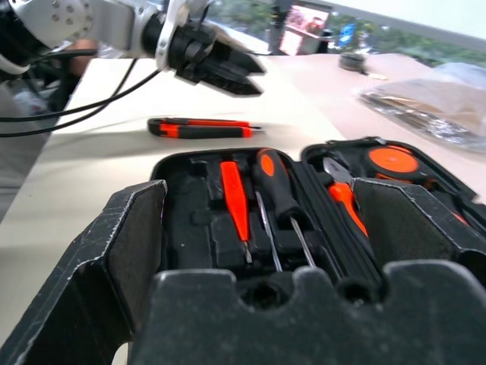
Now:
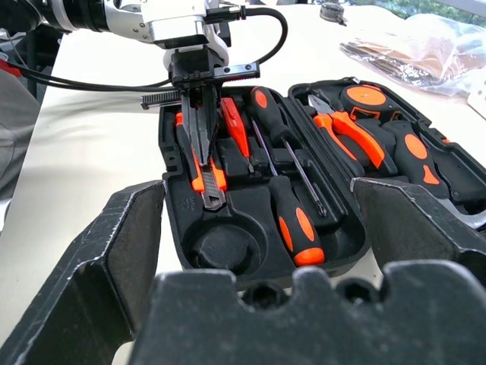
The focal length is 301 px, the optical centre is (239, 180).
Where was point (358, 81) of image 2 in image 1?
[382, 142]
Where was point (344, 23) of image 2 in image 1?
[365, 73]
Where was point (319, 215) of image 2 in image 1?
hidden
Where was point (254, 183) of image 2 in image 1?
[251, 275]
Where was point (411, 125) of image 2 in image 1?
[452, 199]
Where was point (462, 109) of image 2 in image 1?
out of view
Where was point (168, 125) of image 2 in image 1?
hidden
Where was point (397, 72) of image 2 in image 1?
[428, 127]
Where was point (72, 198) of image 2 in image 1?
[32, 288]
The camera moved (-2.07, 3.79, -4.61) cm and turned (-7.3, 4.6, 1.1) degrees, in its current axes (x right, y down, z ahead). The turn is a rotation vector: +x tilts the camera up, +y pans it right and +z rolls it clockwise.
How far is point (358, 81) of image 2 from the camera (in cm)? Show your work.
In image 1: (382, 142)
Lens distortion: small
Corrected for the turn = (382, 142) rotated by (7.3, -4.6, -1.1) degrees = (355, 102)
Shift in y = 102 - 81 = 21 px
Pixels from centre = 102 - 180 = -78 px
Depth = (focal length * move down - pixels from centre * move ahead) / shift = (301 * 3.79 - (-78) * (-4.61)) / 21 = (1140.79 - 359.58) / 21 = 781.21 / 21 = 37.2 cm
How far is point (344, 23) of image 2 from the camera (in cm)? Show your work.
In image 1: (365, 73)
Lens distortion: small
Corrected for the turn = (365, 73) rotated by (7.3, -4.6, -1.1) degrees = (341, 29)
Shift in y = 29 - 23 = 6 px, too small to triangulate
Estimated depth: about 67.1 cm
